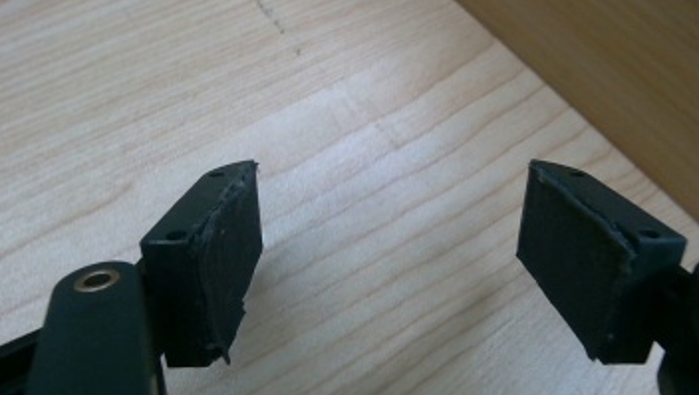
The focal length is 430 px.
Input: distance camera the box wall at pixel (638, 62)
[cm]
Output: Somewhere near 11.3 centimetres.
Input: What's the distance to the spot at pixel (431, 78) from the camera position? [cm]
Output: Approximately 14.1 centimetres.
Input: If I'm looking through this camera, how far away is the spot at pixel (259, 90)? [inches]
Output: About 5.3 inches from the camera.
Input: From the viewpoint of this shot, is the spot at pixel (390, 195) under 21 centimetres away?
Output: Yes
